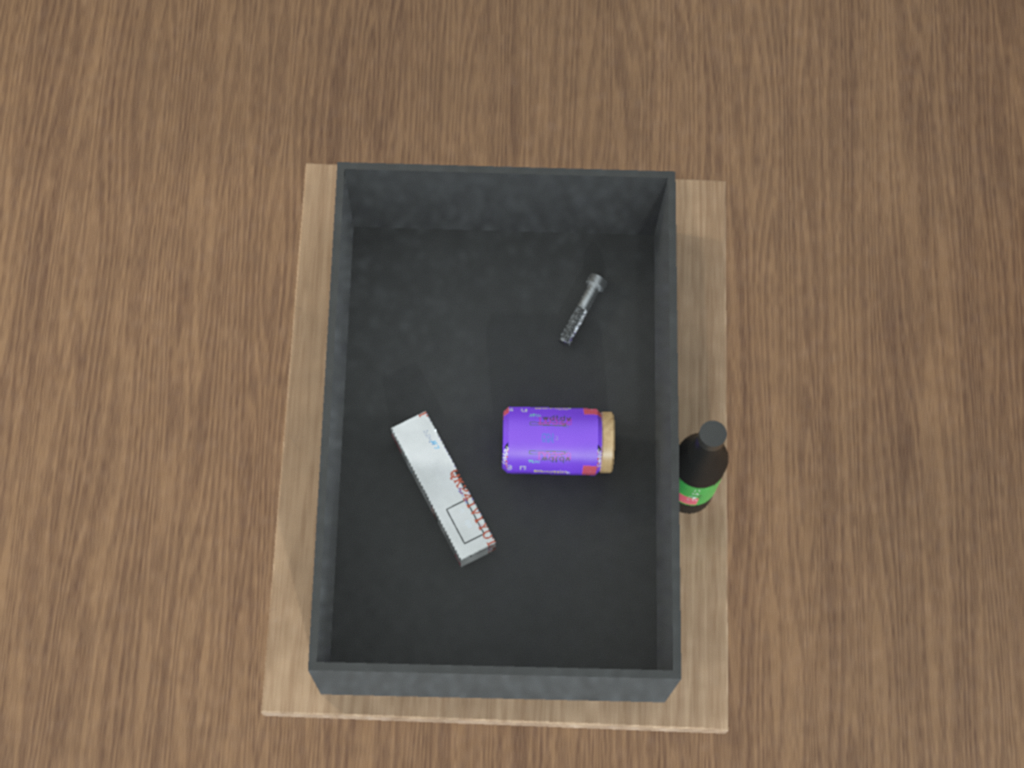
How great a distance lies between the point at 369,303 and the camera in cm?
216.6

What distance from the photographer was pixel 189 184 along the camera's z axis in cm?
295.6

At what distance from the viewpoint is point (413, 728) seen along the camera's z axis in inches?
105.05

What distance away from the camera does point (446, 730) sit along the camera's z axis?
2668mm

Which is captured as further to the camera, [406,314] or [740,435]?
[740,435]

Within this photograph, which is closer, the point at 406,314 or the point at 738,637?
the point at 406,314

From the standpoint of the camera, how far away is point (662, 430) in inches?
80.17

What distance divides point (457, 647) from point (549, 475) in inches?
9.31

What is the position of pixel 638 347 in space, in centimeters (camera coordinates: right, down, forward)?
(15.7, -4.5, 215.5)

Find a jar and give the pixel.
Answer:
(558, 441)

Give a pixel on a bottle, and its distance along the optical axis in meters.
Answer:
(701, 466), 1.935 meters

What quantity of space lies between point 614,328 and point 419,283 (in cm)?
25.1

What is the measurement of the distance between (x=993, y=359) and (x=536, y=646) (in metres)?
1.204

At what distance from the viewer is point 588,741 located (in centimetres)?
266.8

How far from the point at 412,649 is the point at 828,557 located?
0.970 metres

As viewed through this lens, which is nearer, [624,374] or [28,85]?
[624,374]

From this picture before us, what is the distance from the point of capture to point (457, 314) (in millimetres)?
2163

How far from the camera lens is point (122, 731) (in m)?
2.657

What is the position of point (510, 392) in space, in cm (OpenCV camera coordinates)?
(-0.2, 1.0, 213.2)
